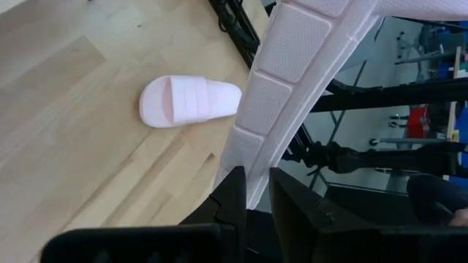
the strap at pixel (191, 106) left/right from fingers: left: 9.7 cm
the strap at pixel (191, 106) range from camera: 45.6 cm
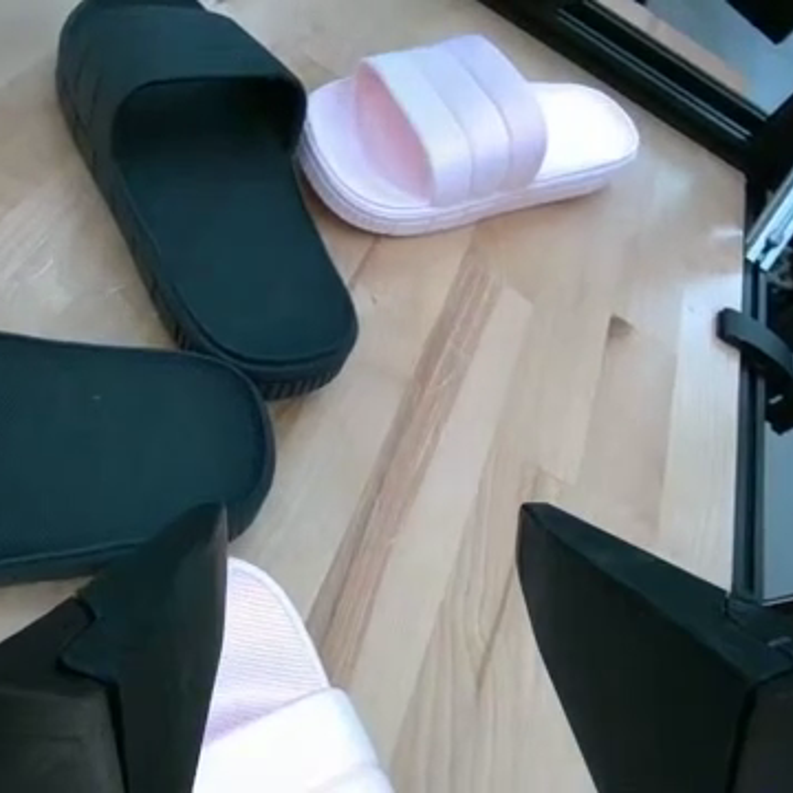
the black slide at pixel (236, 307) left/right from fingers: left: 3.9 cm
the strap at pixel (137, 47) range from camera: 29.5 cm
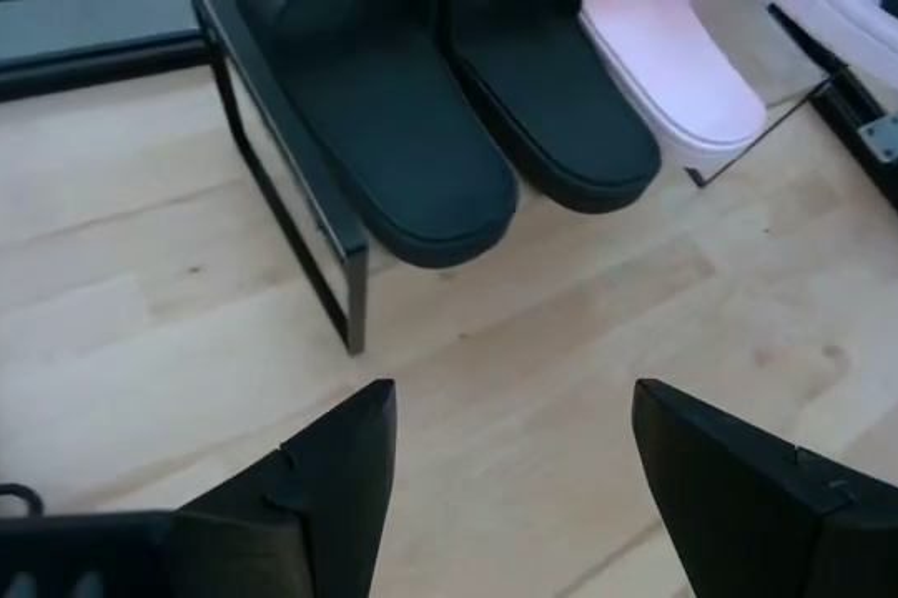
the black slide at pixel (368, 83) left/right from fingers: left: 5.9 cm
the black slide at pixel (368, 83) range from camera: 26.1 cm
